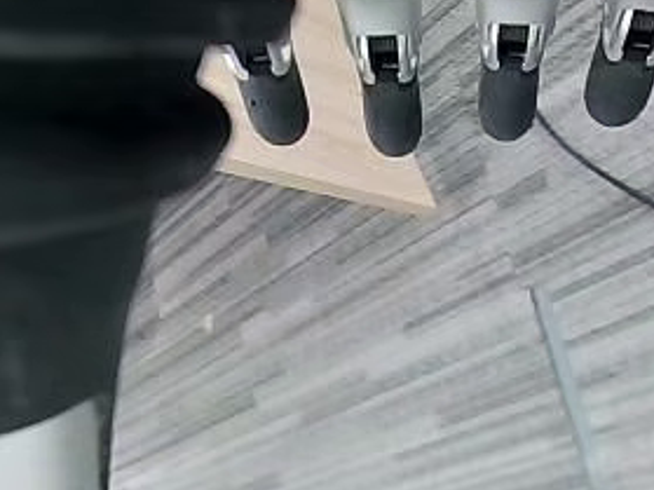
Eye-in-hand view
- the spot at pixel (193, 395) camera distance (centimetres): 120
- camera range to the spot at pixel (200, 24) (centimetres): 6
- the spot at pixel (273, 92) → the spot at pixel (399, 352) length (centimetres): 74
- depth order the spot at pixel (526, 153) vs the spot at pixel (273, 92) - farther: spot at pixel (526, 153)
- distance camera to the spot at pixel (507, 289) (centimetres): 77
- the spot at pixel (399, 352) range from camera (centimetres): 88
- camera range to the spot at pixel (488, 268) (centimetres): 79
